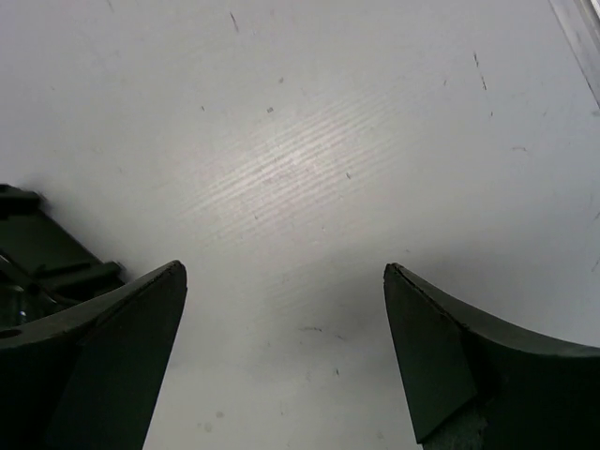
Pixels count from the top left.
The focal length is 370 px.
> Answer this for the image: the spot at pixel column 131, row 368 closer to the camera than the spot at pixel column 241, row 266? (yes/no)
yes
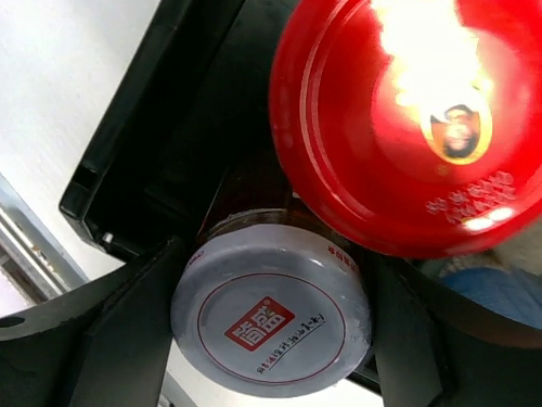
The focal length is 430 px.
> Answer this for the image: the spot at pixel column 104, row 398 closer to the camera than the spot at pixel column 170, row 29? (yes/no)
yes
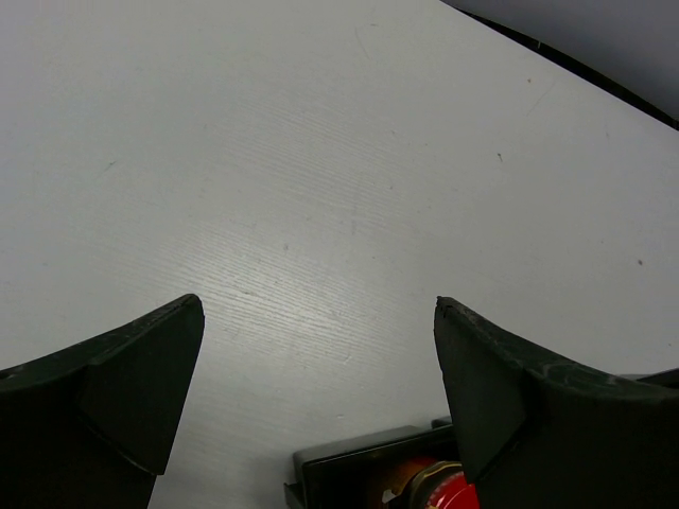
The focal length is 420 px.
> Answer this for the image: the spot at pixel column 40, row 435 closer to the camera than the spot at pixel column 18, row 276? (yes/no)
yes
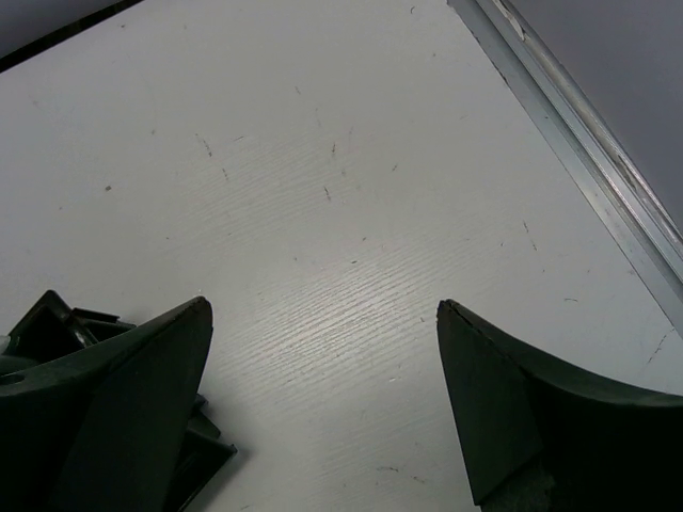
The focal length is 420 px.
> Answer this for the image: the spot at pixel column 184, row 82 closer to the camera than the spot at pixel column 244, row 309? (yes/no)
no
